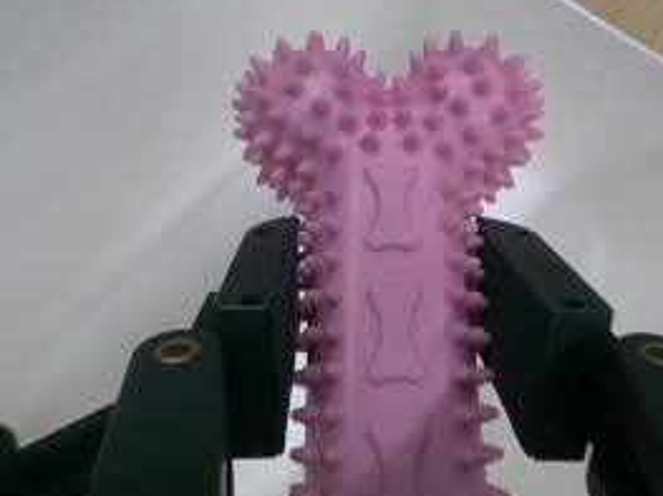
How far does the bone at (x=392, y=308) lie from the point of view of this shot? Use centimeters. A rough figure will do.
About 8 cm
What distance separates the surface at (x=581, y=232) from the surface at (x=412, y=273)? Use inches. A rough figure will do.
About 8 in
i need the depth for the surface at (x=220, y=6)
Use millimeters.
About 181 mm
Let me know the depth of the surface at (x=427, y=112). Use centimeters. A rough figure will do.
About 9 cm
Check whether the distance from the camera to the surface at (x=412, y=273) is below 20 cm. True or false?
True
